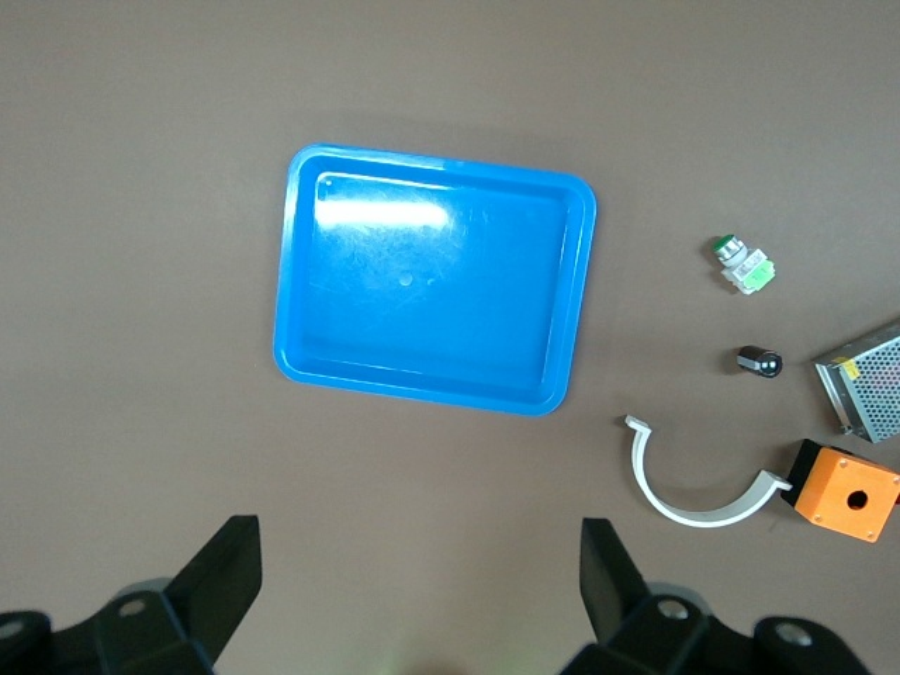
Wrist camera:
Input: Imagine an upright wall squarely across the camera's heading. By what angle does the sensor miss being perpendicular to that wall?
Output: 9°.
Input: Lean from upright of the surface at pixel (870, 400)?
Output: 86°.
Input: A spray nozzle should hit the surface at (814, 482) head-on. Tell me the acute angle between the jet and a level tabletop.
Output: 4°.
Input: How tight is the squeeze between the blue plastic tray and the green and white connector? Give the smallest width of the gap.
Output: 0.13 m.
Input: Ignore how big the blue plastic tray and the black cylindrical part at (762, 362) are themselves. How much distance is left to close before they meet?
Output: 0.18 m.
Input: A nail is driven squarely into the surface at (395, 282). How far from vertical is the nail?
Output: 0°.
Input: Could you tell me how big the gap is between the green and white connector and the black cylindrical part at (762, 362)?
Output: 0.06 m.
